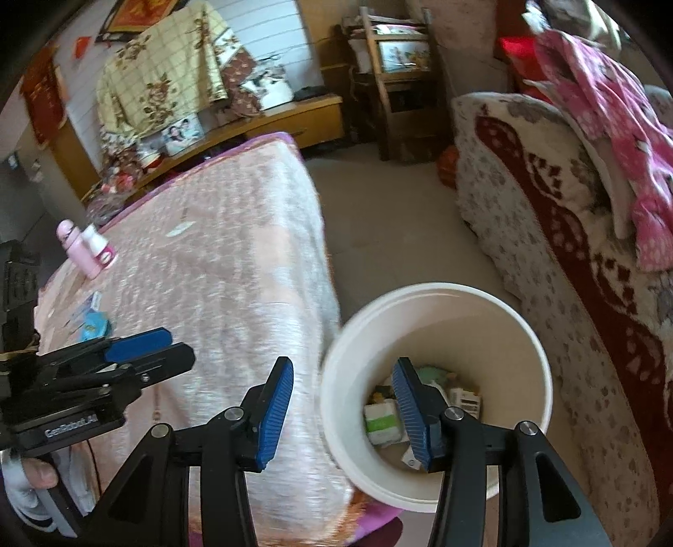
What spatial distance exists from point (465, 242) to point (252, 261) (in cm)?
78.8

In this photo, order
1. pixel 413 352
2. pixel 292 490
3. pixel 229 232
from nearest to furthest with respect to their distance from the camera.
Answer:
pixel 292 490
pixel 229 232
pixel 413 352

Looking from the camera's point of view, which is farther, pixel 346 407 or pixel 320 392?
pixel 346 407

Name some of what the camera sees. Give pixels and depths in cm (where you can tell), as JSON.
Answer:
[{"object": "small white bottle", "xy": [100, 248]}, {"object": "sofa", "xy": [547, 235], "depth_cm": 37.3}, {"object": "pink bottle", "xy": [78, 250]}, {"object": "blue packet", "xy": [95, 326]}, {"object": "white bucket", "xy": [437, 294], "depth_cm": 31.2}]

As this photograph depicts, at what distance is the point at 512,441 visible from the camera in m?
0.061

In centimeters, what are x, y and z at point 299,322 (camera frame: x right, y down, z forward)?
(-3.7, 2.3, 24.2)

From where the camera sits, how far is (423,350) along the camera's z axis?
421mm

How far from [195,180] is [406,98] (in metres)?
1.133

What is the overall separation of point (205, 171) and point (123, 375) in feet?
2.158

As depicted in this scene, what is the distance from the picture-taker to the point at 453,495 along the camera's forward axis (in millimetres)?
43

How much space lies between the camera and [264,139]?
612 mm

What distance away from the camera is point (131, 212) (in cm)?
59.8

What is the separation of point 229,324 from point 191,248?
184 millimetres

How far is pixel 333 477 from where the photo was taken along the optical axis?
7.17 inches

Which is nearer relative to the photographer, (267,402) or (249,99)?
(267,402)

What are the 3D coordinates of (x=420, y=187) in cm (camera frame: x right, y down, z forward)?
(37.5, -51.1, 107.9)

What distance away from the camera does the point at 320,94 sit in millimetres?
1199

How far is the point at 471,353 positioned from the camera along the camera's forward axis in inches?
14.57
